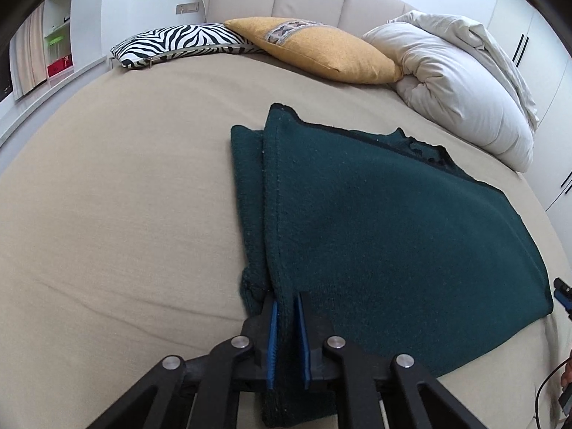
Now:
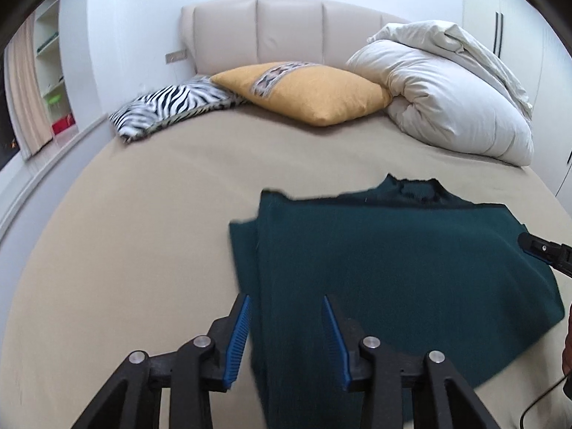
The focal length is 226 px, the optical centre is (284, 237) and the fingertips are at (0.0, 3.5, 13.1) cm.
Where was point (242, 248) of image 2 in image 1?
[245, 153]
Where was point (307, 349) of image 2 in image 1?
[316, 274]
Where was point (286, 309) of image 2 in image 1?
[296, 219]
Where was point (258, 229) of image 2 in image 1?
[265, 138]
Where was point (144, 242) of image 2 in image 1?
[131, 144]
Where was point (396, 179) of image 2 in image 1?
[405, 135]
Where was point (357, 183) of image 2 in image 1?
[367, 129]
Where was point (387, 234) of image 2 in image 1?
[399, 174]
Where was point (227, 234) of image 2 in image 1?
[228, 140]
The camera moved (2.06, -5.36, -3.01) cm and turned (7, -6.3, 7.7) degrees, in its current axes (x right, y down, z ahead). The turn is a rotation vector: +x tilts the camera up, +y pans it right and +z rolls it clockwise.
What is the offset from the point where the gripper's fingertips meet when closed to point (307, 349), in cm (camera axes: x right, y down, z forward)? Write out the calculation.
Same point in image 1: (316, 274)
Lens distortion: too large to triangulate
Depth ~ 15.3 cm
Right of the camera ~ 1.7 cm
Down from the camera ~ 8.3 cm
From the fingertips = (right, down, depth) - fingertips = (1.7, 8.3, 15.3) - (0.0, 3.5, 13.1) = (1.7, 4.8, 2.2) cm
Would closing now pinch that exact spot? no
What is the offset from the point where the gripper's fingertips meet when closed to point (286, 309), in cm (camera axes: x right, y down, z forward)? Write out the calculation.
Same point in image 1: (296, 219)
Lens distortion: small
With the camera's turn undone = (296, 219) rotated by (-7, 6.3, -7.7) degrees = (320, 243)
Shift in y = 243 - 309 = -66 px
Pixels from centre = 243 - 237 = 6 px
Depth = (focal length * move down - pixels from centre * move ahead) / shift = (226 * (-5.36) - 6 * (-3.01)) / (-66) = (-1211.36 - (-18.06)) / (-66) = -1193.3 / (-66) = 18.1 cm
Right of the camera ~ 0.2 cm
Down from the camera ~ 5.9 cm
From the fingertips = (right, down, depth) - fingertips = (0.2, 5.9, 18.1) - (0.0, 3.5, 13.1) = (0.2, 2.4, 5.0) cm
Would closing now pinch that exact spot? no
